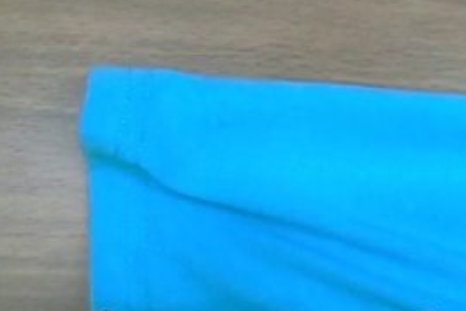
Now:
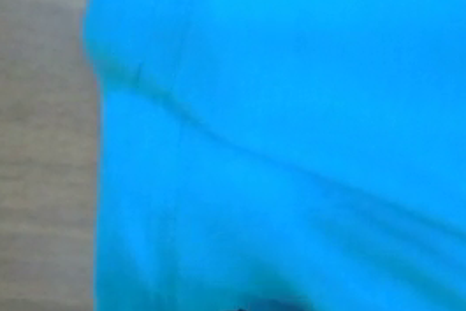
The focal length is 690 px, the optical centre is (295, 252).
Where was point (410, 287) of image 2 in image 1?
[321, 286]
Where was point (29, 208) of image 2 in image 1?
[38, 256]
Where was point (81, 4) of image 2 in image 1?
[75, 110]
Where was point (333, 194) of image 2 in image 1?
[258, 224]
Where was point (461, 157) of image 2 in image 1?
[343, 190]
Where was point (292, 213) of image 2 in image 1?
[231, 240]
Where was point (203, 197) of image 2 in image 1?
[167, 235]
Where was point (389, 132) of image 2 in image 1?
[292, 178]
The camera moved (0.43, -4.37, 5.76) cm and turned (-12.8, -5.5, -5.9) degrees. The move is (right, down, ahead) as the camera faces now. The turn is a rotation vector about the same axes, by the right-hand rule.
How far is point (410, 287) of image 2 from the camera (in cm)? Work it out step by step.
Same point in image 1: (321, 286)
Lens distortion: small
With the camera's turn undone = (321, 286) rotated by (12.8, 5.5, 5.9) degrees = (393, 136)
Disparity in y = 136 − 287 = -151 px
Pixels from centre = 136 − 252 = -116 px
Depth = (focal length × move down − pixels from centre × move ahead) ÷ disparity = (690 × (-4.37) − (-116) × 5.76) ÷ (-151) = (-3015.3 − (-668.16)) ÷ (-151) = -2347.14 ÷ (-151) = 15.5 cm
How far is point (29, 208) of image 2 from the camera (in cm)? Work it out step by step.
Same point in image 1: (38, 256)
Lens distortion: small
With the camera's turn undone = (38, 256) rotated by (12.8, 5.5, 5.9) degrees = (114, 79)
Disparity in y = 79 − 208 = -129 px
Pixels from centre = 79 − 252 = -173 px
Depth = (focal length × move down − pixels from centre × move ahead) ÷ disparity = (690 × (-4.37) − (-173) × 5.76) ÷ (-129) = (-3015.3 − (-996.48)) ÷ (-129) = -2018.82 ÷ (-129) = 15.6 cm
